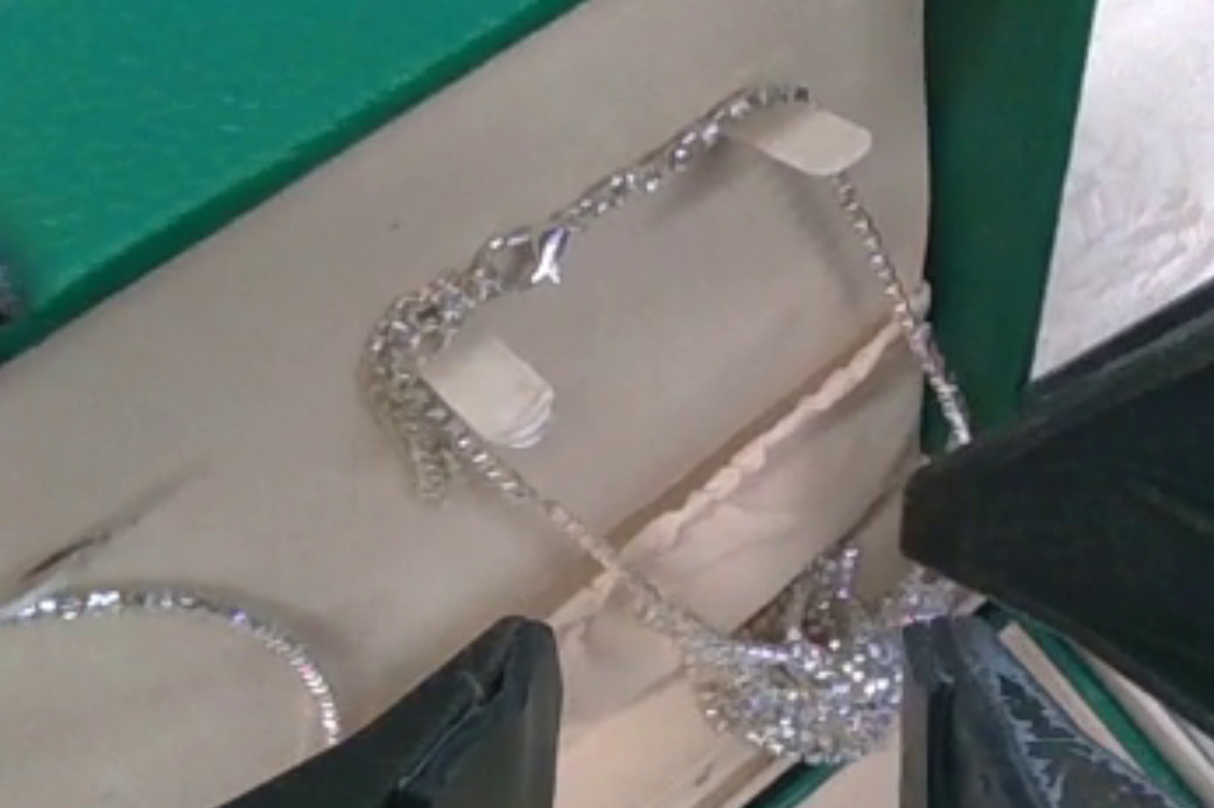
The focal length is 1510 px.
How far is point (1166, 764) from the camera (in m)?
0.264
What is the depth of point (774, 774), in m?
0.248
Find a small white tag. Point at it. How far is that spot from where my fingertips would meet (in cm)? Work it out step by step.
Where the fingertips would meet: pixel (748, 654), depth ≈ 14.8 cm
Small white tag: pixel (481, 376), depth ≈ 14.3 cm
Forward = object depth - fingertip depth = 14.3 - 14.8 = -0.5 cm
Right of the fingertips ≈ -2.5 cm
Down from the fingertips ≈ -2.7 cm
Distance = √(forward² + right² + down²) = √((-0.5)² + (-2.5)² + (-2.7)²) = 3.7 cm
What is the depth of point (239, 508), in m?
0.144
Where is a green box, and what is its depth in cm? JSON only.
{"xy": [131, 89], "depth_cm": 9.8}
